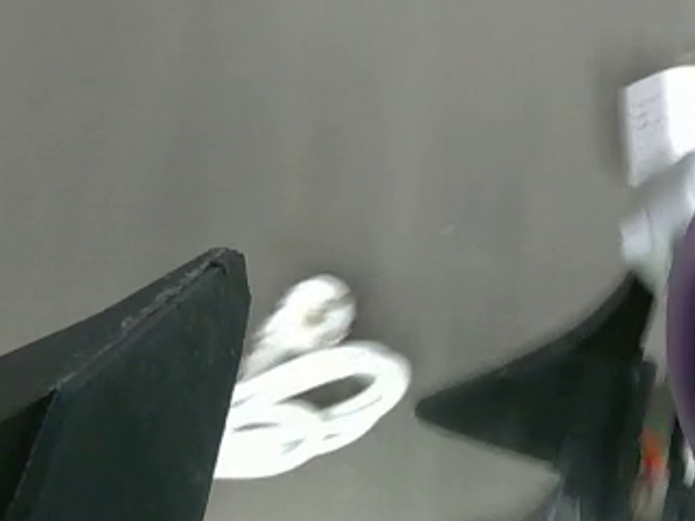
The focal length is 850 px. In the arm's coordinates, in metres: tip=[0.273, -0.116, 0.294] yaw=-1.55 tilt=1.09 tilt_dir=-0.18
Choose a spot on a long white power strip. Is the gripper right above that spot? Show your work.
Long white power strip: at (281, 428)
Going straight down, the gripper lands at: (265, 298)
Offset right in the image ≈ 0.005 m
Offset up in the image ≈ -0.057 m
Image right, in the arm's axes = (cos(yaw), sin(yaw)) = (cos(-1.55), sin(-1.55)) = (0.021, -1.000)
Image up, in the arm's axes = (-sin(yaw), cos(yaw)) = (1.000, 0.021)
Move = offset right × image right + offset up × image up = 0.005 × (0.021, -1.000) + (-0.057) × (1.000, 0.021) = (-0.057, -0.006) m
Target = tip + move = (0.273, -0.116) + (-0.057, -0.006) = (0.216, -0.122) m
Distance to move = √((-0.057)² + (-0.006)²) = 0.057 m
Lined up (within 0.02 m)? 0.057 ≥ 0.02, so no
